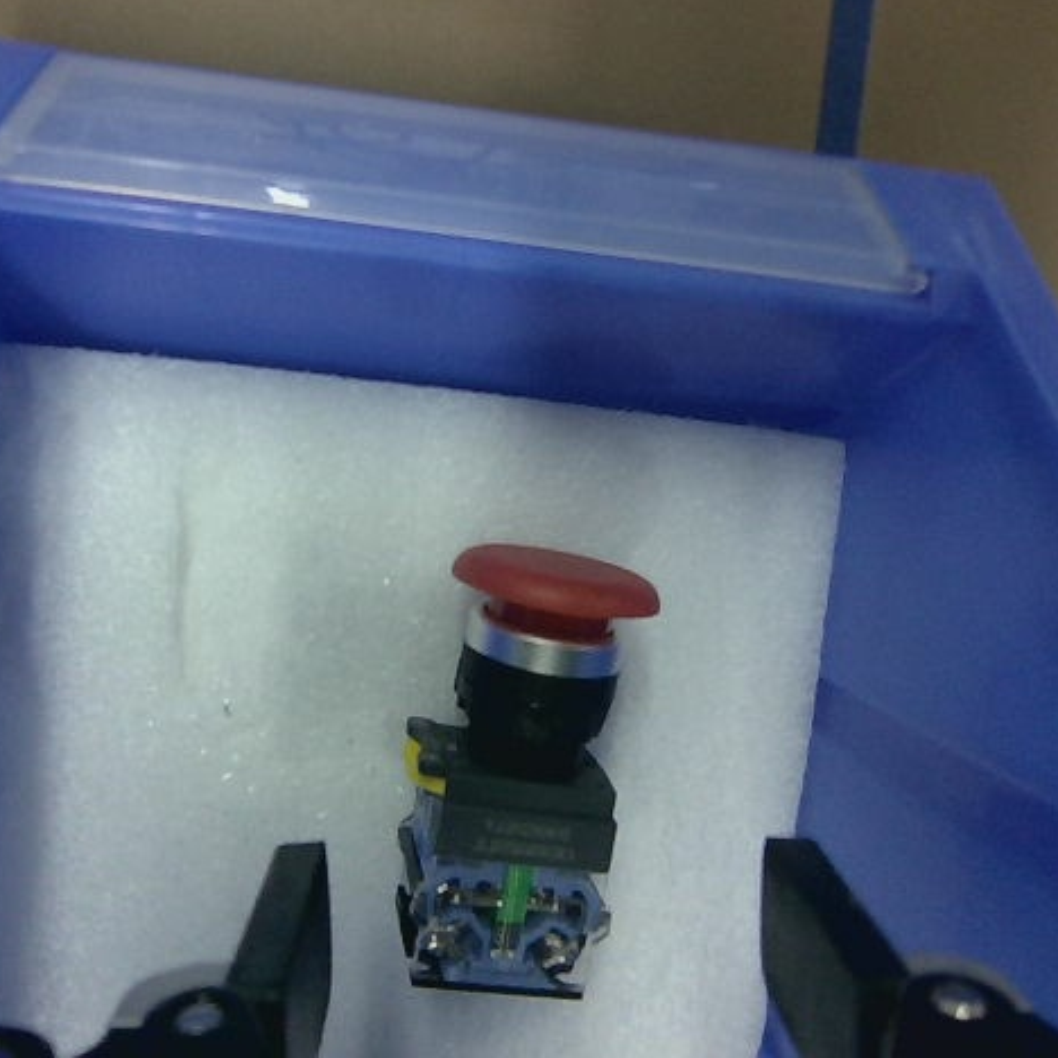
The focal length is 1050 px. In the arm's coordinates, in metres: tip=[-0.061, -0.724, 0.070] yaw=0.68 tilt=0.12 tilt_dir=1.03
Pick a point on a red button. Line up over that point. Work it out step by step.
Red button: at (523, 742)
Where the gripper would land: (512, 824)
Error right in the picture ≈ 0.002 m
Error up in the picture ≈ 0.014 m
Picture right, in the arm's axes = (cos(yaw), sin(yaw)) = (cos(0.68), sin(0.68)) = (0.778, 0.629)
Picture up, in the arm's axes = (-sin(yaw), cos(yaw)) = (-0.629, 0.778)
Move = error right × picture right + error up × picture up = 0.002 × (0.778, 0.629) + 0.014 × (-0.629, 0.778) = (-0.007, 0.012) m
New position = tip + move = (-0.061, -0.724) + (-0.007, 0.012) = (-0.068, -0.712) m
Distance to move = √((-0.007)² + 0.012²) = 0.014 m
Lined up already (within 0.02 m)? 0.014 < 0.02, so yes
